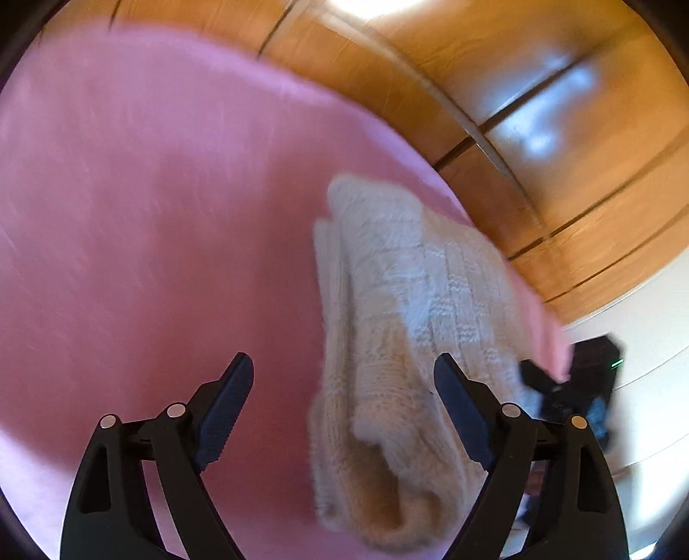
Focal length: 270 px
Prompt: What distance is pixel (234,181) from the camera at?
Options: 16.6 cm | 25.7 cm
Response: 16.6 cm

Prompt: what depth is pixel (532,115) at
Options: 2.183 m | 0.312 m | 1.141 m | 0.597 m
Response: 0.312 m

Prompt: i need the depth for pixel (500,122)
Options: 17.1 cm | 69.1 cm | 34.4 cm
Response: 34.4 cm

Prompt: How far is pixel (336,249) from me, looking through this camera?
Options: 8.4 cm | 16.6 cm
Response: 16.6 cm

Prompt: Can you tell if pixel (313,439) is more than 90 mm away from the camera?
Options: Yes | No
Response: Yes

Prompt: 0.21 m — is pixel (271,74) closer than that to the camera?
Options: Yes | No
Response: No

